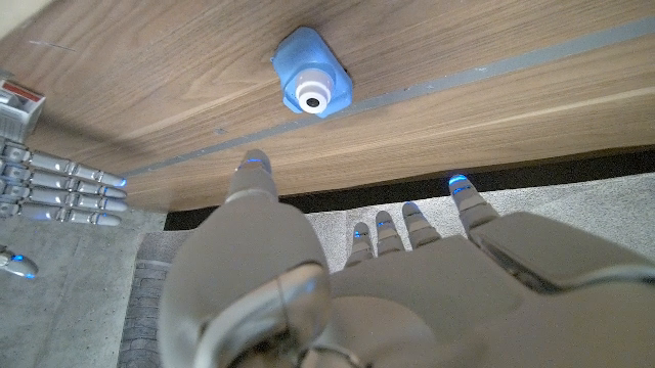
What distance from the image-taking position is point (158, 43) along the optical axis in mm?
222

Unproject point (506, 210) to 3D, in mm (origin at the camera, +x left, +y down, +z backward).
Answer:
(-295, 22, -377)

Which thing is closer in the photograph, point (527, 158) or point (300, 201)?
point (527, 158)

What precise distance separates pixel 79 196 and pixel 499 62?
21.95 inches

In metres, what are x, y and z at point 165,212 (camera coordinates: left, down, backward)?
(0.581, 0.055, -0.807)

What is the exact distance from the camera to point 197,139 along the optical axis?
0.375 meters

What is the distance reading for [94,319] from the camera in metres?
0.653

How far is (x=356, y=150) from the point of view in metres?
0.393

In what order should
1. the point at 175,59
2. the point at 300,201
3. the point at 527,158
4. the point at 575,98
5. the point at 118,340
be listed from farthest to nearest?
the point at 118,340 > the point at 300,201 > the point at 527,158 > the point at 575,98 > the point at 175,59

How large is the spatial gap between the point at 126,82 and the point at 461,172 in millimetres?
541

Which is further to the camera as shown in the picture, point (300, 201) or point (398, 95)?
point (300, 201)

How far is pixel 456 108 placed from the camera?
29.1 centimetres

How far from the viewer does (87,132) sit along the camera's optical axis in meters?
0.366

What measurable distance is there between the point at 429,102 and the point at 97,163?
636 millimetres

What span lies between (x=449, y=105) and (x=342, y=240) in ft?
0.975

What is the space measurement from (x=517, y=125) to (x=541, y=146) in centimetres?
9.0

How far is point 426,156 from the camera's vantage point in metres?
0.405

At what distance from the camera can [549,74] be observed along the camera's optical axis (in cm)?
24.0

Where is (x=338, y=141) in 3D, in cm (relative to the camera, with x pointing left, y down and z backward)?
(-1.6, -8.1, -36.9)

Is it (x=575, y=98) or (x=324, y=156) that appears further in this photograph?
(x=324, y=156)

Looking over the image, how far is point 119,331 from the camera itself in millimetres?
692

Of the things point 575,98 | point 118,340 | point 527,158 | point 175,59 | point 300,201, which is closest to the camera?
point 175,59

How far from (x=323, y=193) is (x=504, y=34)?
1.402ft
